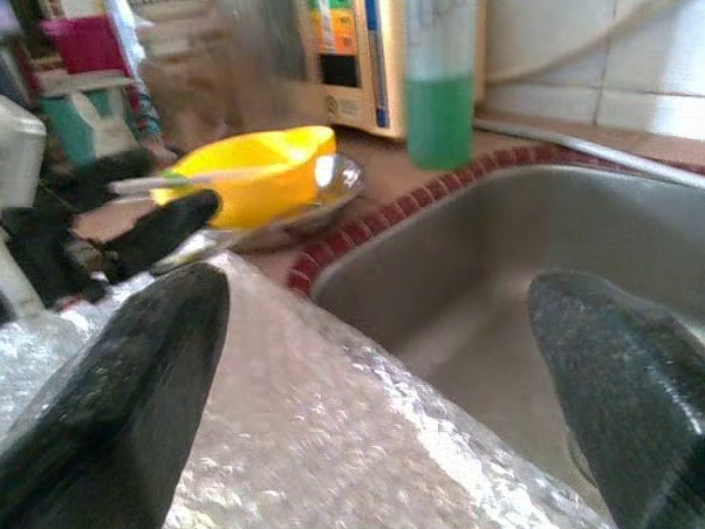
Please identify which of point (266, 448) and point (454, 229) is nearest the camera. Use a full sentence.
Looking at point (266, 448) and point (454, 229), what sits nearer the lens is point (266, 448).
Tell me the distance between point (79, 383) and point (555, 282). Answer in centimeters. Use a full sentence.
Point (79, 383) and point (555, 282) sit about 8.2 centimetres from each other.
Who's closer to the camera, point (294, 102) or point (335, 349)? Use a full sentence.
Of point (335, 349) and point (294, 102), the one nearer the lens is point (335, 349).
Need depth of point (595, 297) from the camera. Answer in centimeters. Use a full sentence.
The range from the camera to point (595, 297) is 8.1 centimetres.
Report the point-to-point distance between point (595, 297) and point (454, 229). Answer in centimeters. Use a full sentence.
The straight-line distance between point (595, 297) and point (454, 229) is 35.1 centimetres.
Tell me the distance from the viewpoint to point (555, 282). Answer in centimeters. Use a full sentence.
In this image, the depth of point (555, 282) is roughly 9.1 centimetres.
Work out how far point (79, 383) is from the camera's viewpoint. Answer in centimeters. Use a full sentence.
From where the picture was taken, point (79, 383) is about 5.9 centimetres away.
